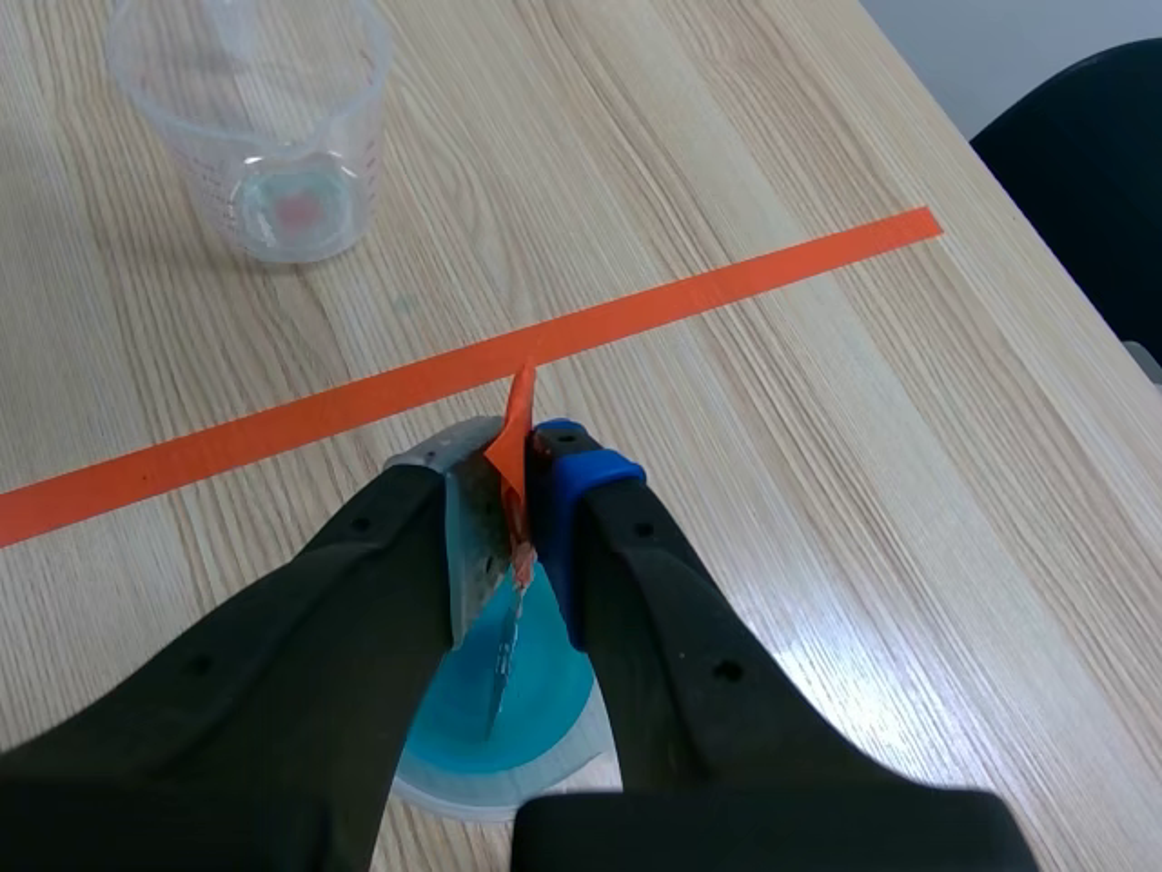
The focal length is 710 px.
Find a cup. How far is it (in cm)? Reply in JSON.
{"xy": [260, 91], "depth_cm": 33.3}
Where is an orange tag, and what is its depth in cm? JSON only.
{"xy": [505, 453], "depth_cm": 11.1}
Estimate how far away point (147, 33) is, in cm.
25.2
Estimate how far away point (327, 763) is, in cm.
7.4
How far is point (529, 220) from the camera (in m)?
0.356
